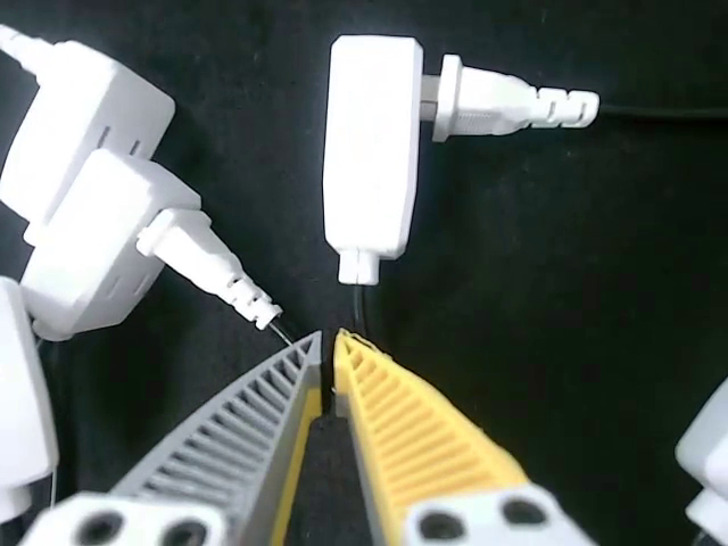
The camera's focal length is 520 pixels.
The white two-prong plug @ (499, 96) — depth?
approx. 116 mm
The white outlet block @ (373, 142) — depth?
approx. 111 mm
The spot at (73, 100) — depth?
approx. 135 mm
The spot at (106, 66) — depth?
approx. 135 mm
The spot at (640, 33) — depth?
approx. 131 mm
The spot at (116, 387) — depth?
approx. 156 mm
